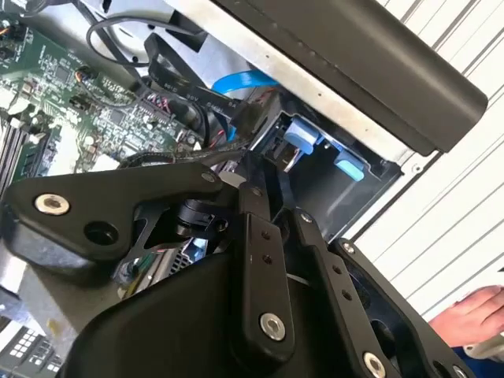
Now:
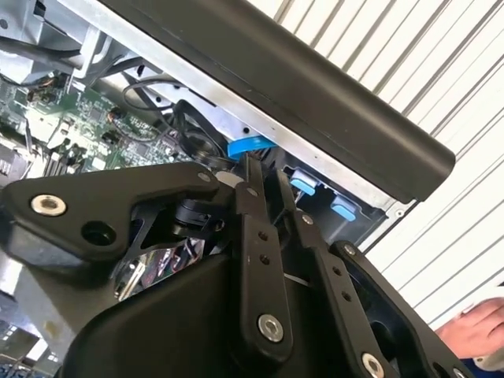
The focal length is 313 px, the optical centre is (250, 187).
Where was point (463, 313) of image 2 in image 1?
[457, 302]
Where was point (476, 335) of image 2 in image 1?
[468, 323]
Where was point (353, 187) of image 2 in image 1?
[364, 133]
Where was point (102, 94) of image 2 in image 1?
[70, 52]
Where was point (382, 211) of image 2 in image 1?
[396, 166]
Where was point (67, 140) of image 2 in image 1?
[31, 106]
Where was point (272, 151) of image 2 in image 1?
[265, 95]
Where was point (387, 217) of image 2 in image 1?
[402, 174]
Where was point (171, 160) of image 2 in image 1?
[149, 129]
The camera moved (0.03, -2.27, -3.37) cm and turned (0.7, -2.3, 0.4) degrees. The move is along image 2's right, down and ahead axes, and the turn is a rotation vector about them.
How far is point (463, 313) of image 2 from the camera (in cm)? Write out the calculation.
In image 1: (457, 302)
Lens distortion: small
Corrected for the turn = (457, 302) rotated by (-0.7, 2.3, -0.4) degrees = (477, 308)
Disparity in x = 477 - 463 = 14 px
Pixels from centre = 477 - 250 = 227 px
Depth = (focal length · move right - pixels from centre · move ahead) / disparity = (313 · 0.03 - 227 · (-3.37)) / 14 = (9.39 - (-764.99)) / 14 = 774.38 / 14 = 55.3 cm
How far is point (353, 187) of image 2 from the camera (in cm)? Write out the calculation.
In image 1: (364, 133)
Lens distortion: small
Corrected for the turn = (364, 133) rotated by (-0.7, 2.3, -0.4) degrees = (378, 135)
Disparity in y = 135 - 187 = -52 px
Pixels from centre = 135 - 187 = -52 px
Depth = (focal length · move down - pixels from centre · move ahead) / disparity = (313 · (-2.27) - (-52) · (-3.37)) / (-52) = (-710.51 - 175.24) / (-52) = -885.75 / (-52) = 17.0 cm
